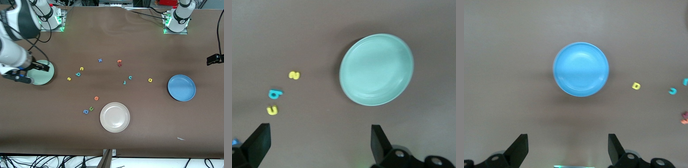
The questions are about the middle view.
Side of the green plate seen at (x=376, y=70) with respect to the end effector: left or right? Right, that's it.
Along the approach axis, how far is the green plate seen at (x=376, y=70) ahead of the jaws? 30.3 cm in the pointing direction.
